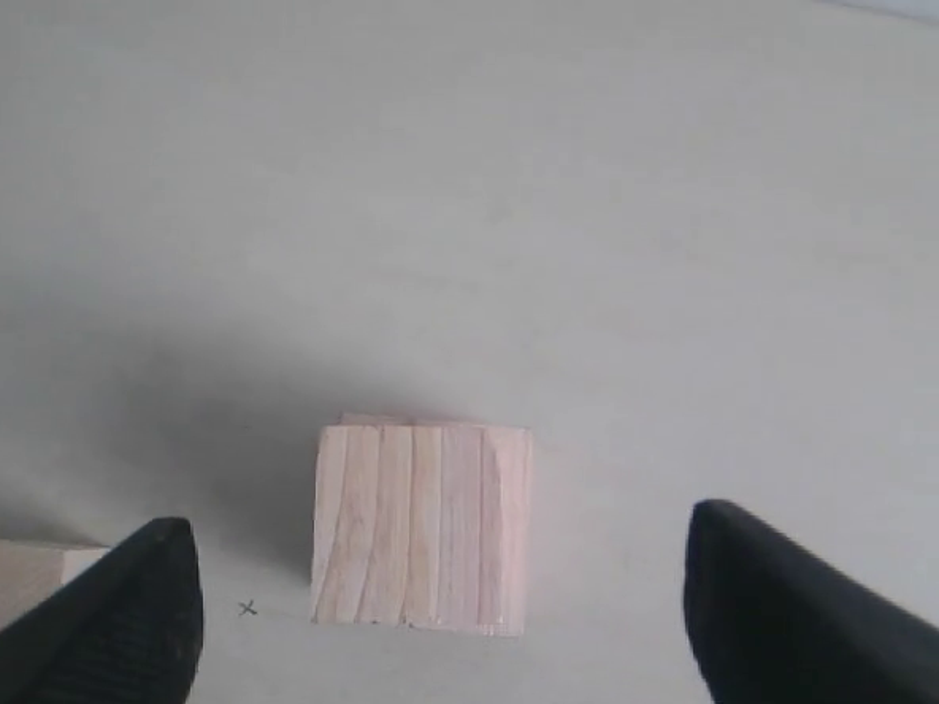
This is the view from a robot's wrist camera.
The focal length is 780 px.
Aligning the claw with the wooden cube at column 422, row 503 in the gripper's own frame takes 0.002m left and 0.058m down.
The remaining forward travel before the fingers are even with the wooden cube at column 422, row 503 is 0.114m.
